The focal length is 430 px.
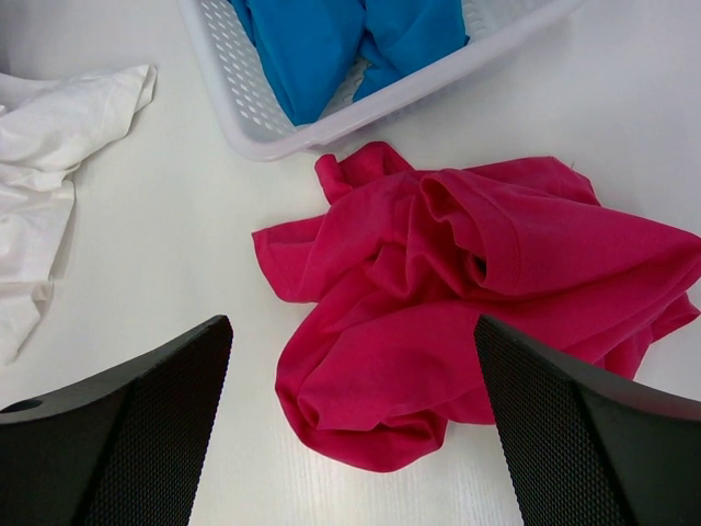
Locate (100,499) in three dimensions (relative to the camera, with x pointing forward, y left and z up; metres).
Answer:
(0.075, 0.045, -0.041)

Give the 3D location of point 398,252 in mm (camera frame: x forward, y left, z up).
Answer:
(307, -31, 11)

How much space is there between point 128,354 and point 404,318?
0.960ft

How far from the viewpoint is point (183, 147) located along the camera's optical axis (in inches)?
17.18

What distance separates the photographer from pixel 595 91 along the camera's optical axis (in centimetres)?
34.0

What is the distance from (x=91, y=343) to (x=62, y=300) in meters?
0.061

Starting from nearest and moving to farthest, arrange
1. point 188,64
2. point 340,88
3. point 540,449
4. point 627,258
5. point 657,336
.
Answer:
point 540,449 → point 627,258 → point 657,336 → point 340,88 → point 188,64

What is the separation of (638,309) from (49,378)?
529 mm

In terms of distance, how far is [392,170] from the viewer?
369 millimetres

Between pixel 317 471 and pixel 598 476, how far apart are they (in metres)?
0.325

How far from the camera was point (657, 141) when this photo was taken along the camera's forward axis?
32.3 cm

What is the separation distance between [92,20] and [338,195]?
392mm

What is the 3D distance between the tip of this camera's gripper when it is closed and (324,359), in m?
0.170

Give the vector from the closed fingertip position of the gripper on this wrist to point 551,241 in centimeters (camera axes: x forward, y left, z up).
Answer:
(9.8, -11.6, 3.5)

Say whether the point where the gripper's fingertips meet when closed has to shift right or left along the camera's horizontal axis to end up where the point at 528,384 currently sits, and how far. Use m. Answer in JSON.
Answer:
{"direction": "right", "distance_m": 0.044}

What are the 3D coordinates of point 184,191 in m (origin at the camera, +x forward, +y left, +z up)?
(0.429, 0.171, 0.077)

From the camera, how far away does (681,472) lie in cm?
5.6

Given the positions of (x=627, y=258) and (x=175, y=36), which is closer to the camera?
(x=627, y=258)

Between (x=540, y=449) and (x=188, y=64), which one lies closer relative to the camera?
(x=540, y=449)

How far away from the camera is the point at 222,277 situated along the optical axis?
406mm

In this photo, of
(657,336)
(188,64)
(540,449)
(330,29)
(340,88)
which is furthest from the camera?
(188,64)

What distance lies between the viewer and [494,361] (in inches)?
5.07

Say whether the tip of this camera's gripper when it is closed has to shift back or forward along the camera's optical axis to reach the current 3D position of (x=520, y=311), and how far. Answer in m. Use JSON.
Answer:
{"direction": "forward", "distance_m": 0.119}

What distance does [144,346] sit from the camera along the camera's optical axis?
1.374ft

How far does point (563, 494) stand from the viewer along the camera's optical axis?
8.7cm

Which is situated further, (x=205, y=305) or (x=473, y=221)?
(x=205, y=305)
